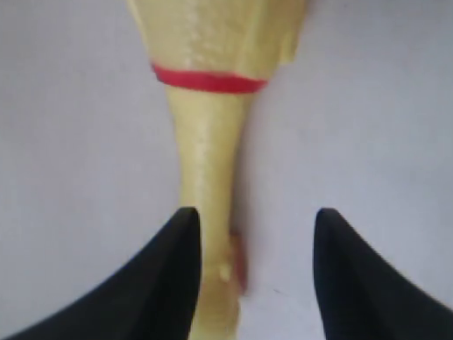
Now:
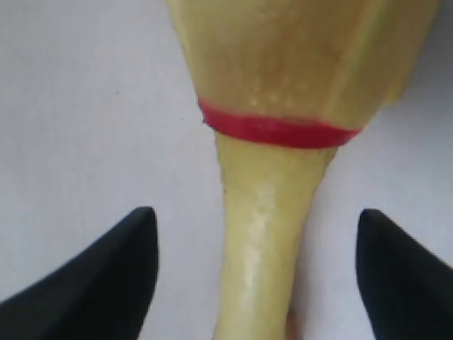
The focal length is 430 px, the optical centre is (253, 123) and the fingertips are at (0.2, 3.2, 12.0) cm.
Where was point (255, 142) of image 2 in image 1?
[191, 90]
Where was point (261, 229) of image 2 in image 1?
[201, 154]
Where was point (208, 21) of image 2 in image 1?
[153, 5]
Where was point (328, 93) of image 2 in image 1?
[237, 55]
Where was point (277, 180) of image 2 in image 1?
[209, 118]
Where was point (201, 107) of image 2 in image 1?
[152, 66]
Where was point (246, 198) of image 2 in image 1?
[188, 132]
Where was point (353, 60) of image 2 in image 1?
[251, 32]
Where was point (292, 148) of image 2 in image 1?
[218, 94]
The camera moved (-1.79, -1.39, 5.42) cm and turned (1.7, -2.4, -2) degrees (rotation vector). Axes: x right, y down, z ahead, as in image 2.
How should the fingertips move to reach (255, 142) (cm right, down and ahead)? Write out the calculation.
Match in image 1: (191, 90)
Lens distortion: small
Corrected for the turn = (191, 90) rotated by (-1.7, 2.4, 2) degrees = (210, 101)
Disparity in x = 210 - 255 = -45 px
Pixels from centre = 210 - 253 = -43 px
Depth = (focal length * move right - pixels from centre * move ahead) / disparity = (430 * (-1.79) - (-43) * 5.42) / (-45) = (-769.7 - (-233.06)) / (-45) = -536.64 / (-45) = 11.9 cm
Right of the camera = (x - centre x) * depth / focal length = (255 - 253) * 11.9 / 430 = 0.1 cm
Down from the camera = (y - centre y) * depth / focal length = (142 - 123) * 11.9 / 430 = 0.5 cm
From the fingertips = (right, down, depth) - fingertips = (0.1, 0.5, 11.9) - (0.2, 3.2, 12.0) = (-0.1, -2.7, -0.1) cm
Between the fingers? no
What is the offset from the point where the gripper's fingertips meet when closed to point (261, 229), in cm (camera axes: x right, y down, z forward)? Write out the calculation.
Match in image 1: (201, 154)
Lens distortion: small
Corrected for the turn = (201, 154) rotated by (-1.7, 2.4, 2) degrees = (218, 165)
Disparity in y = 165 - 229 = -64 px
Pixels from centre = 165 - 123 = 42 px
Depth = (focal length * move down - pixels from centre * move ahead) / disparity = (430 * (-1.39) - 42 * 5.42) / (-64) = (-597.7 - 227.64) / (-64) = -825.34 / (-64) = 12.9 cm
Right of the camera = (x - centre x) * depth / focal length = (261 - 253) * 12.9 / 430 = 0.2 cm
Down from the camera = (y - centre y) * depth / focal length = (229 - 123) * 12.9 / 430 = 3.2 cm
From the fingertips = (right, down, depth) - fingertips = (0.2, 3.2, 12.9) - (0.2, 3.2, 12.0) = (0.0, 0.0, 0.9) cm
Between the fingers? maybe
